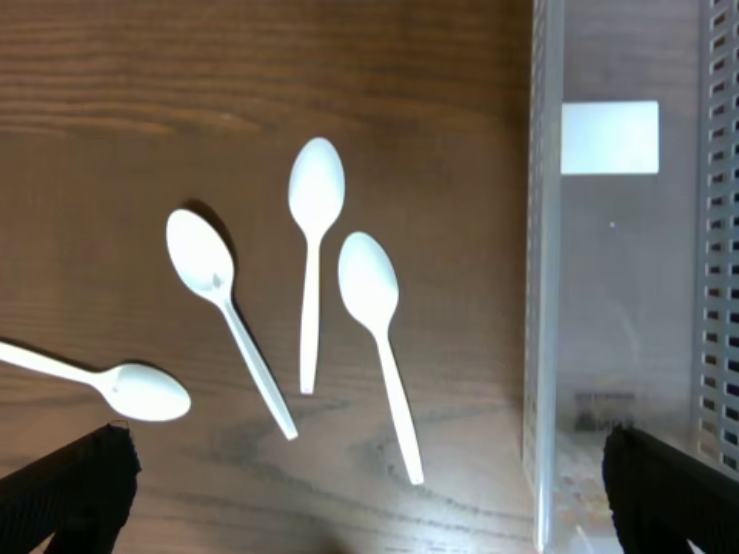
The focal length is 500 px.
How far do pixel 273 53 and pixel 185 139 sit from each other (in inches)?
3.27

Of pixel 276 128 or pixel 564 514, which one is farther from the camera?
pixel 276 128

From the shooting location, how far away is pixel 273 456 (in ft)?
1.103

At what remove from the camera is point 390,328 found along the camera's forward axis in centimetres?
32.9

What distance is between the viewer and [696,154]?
31.2 cm

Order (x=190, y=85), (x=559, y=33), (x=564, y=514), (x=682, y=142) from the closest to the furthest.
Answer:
(x=559, y=33) → (x=564, y=514) → (x=682, y=142) → (x=190, y=85)

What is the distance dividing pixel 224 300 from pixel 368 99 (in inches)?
6.47

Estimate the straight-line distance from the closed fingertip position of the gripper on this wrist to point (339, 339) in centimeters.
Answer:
23.7

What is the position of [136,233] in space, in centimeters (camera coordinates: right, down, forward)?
(-16.1, -3.0, 34.2)

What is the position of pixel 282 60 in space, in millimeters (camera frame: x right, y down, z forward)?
(-58, -145, 333)

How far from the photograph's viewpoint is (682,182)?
31.3 centimetres

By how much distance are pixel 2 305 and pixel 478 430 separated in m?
0.343

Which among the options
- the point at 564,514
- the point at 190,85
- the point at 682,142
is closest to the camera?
the point at 564,514

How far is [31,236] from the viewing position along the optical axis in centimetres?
34.8

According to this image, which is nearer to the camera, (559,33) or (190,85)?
(559,33)

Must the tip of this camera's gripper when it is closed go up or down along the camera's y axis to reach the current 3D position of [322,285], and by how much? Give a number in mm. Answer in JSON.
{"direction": "up", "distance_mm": 28}

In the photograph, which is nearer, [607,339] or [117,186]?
[607,339]

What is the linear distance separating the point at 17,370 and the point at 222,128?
0.741 ft

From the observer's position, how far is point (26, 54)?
34.7 centimetres

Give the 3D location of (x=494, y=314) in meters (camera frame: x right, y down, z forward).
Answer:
(0.081, 0.024, 0.324)

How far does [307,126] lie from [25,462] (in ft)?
1.018

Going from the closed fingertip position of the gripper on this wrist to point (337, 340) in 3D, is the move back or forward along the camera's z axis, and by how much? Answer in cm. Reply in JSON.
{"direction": "forward", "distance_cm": 23.7}

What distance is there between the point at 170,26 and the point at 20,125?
0.128m

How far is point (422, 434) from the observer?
328 millimetres

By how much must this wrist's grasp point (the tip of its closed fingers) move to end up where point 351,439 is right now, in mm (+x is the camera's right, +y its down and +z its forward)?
(-10, 74, 236)

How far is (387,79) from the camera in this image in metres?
0.328

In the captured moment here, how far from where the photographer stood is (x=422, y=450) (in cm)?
32.8
